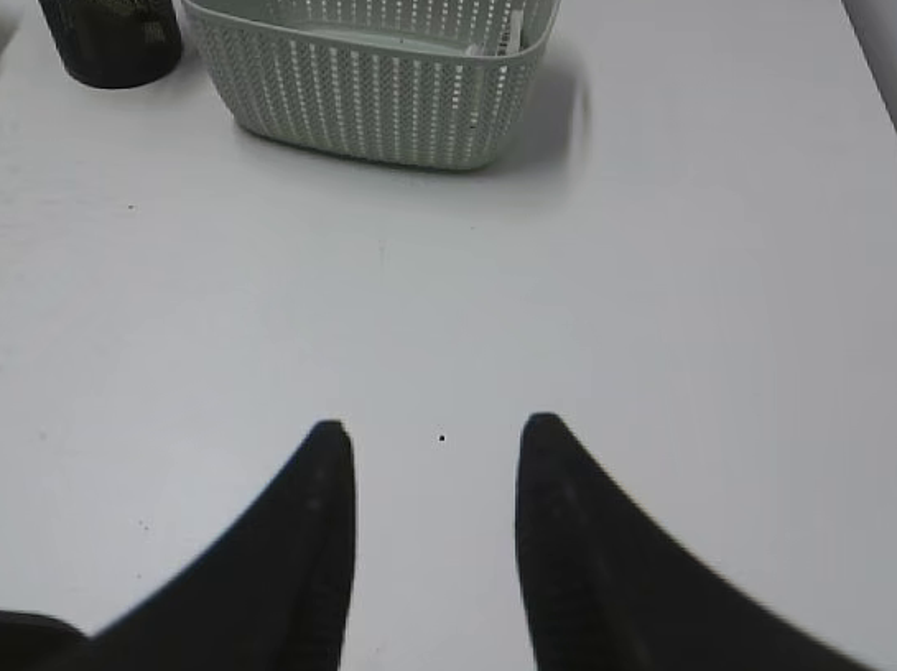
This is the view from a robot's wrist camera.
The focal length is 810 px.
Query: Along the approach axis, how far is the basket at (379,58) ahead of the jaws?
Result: 32.3 cm
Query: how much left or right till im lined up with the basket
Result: left 2.4 cm
